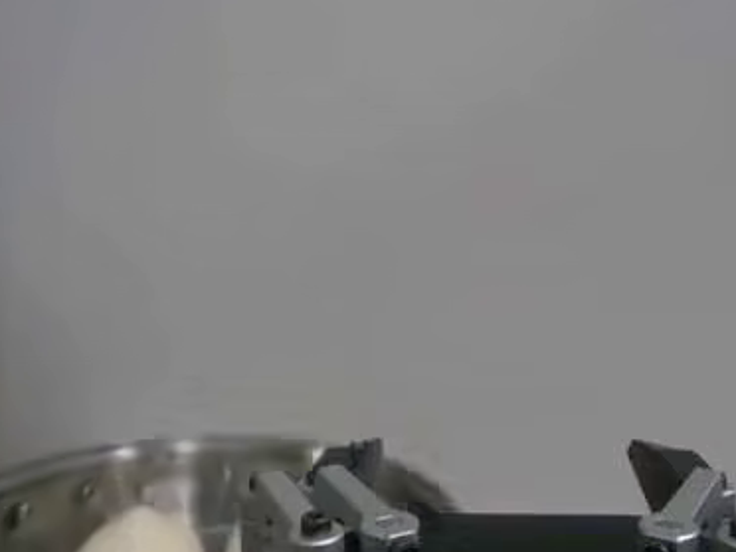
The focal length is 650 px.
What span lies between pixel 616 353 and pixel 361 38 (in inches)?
18.02

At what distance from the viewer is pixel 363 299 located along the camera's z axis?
744 millimetres

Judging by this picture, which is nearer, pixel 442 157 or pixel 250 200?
pixel 442 157

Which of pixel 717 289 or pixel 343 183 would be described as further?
pixel 343 183

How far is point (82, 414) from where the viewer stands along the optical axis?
0.97 meters

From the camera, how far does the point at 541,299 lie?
2.104ft

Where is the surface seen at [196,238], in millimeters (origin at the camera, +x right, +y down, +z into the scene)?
(-212, -47, 871)

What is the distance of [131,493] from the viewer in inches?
19.12

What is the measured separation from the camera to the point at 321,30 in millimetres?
793

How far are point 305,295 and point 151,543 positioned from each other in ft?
1.24

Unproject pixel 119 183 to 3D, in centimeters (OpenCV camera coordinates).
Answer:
(-32.7, -12.3, 94.1)

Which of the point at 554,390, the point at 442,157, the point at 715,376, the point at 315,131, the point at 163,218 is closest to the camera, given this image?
the point at 715,376

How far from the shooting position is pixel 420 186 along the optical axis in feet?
2.35

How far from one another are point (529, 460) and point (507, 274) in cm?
19.1

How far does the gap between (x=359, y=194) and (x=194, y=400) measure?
0.34 metres

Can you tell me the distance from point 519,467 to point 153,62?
2.285ft

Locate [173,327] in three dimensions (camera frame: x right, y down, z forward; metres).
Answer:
(-0.246, 0.068, 0.887)

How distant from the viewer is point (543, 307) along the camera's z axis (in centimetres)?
64.0

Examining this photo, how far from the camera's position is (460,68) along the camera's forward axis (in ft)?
2.31

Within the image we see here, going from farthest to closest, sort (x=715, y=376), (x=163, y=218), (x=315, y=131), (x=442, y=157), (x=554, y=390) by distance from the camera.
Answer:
(x=163, y=218) → (x=315, y=131) → (x=442, y=157) → (x=554, y=390) → (x=715, y=376)

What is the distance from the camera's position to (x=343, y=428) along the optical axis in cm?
73.9

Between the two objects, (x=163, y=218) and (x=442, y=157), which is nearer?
(x=442, y=157)

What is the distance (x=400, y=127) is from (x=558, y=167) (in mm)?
189
